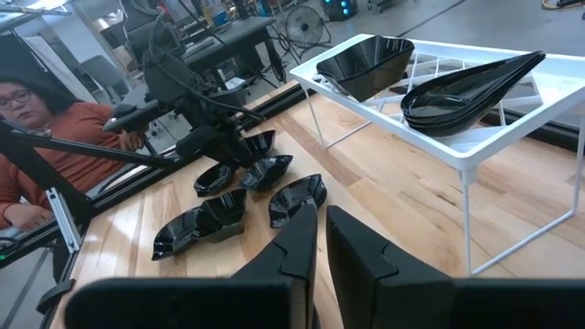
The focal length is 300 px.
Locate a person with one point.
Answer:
[78,124]

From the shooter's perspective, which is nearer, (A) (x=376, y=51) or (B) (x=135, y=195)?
(A) (x=376, y=51)

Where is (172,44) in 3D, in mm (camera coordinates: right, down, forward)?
(-186, -189, 458)

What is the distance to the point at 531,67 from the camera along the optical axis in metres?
0.215

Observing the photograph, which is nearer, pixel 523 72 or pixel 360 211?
pixel 523 72

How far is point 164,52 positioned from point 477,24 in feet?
10.183

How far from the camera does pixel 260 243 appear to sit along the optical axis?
40.3 cm

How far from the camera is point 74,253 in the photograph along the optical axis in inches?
23.84

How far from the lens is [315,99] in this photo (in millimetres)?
700

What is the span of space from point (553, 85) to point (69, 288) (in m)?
0.702

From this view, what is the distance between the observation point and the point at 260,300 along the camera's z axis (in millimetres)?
36

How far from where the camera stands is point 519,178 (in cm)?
33.8

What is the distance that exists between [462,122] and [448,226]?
0.157m

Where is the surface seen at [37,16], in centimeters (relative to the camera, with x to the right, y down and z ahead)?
(-272.1, -159.6, 315.4)

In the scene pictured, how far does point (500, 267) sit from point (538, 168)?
0.145 m

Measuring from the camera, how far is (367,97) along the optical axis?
0.303 metres

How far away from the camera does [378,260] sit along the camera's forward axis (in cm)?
6.5

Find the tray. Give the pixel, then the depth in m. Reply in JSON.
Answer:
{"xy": [475, 156], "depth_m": 0.186}

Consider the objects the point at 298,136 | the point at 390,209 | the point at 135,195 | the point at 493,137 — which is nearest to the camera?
the point at 493,137
